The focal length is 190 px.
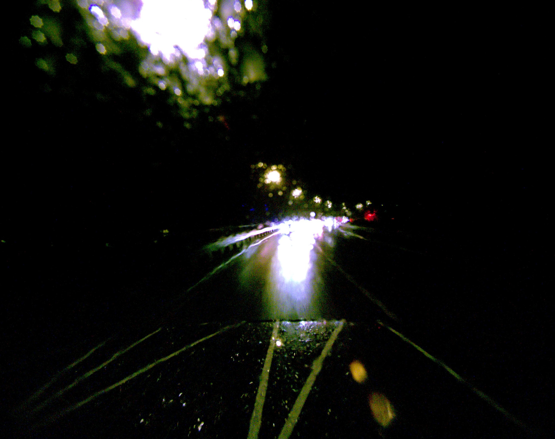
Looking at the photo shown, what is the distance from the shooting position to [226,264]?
7.30m

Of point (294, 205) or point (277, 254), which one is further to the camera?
point (294, 205)

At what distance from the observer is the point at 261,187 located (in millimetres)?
32495

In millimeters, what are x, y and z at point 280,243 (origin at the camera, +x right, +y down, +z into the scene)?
(126, 1566, 13907)

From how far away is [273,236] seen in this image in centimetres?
1943

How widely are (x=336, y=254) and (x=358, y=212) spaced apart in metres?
73.9

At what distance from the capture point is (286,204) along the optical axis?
7800cm

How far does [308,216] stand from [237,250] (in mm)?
66880

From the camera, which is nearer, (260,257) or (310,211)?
(260,257)

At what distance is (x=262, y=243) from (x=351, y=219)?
66290mm

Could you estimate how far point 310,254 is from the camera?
9357mm

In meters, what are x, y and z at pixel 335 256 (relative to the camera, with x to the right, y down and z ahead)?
(2.49, 1.55, 8.57)

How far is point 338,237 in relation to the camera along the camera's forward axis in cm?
1709

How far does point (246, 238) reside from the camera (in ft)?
41.4

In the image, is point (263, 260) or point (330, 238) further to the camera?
point (330, 238)

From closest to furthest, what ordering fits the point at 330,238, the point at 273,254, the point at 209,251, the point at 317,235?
the point at 209,251 < the point at 273,254 < the point at 330,238 < the point at 317,235

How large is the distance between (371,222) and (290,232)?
1082 cm

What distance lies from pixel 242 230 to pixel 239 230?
930mm

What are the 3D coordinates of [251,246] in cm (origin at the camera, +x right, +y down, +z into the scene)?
(-167, 153, 1197)

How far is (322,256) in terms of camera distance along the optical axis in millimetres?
8852

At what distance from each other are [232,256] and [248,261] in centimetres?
122

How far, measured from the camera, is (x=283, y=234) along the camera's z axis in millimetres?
21440

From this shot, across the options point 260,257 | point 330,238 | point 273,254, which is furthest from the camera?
point 330,238
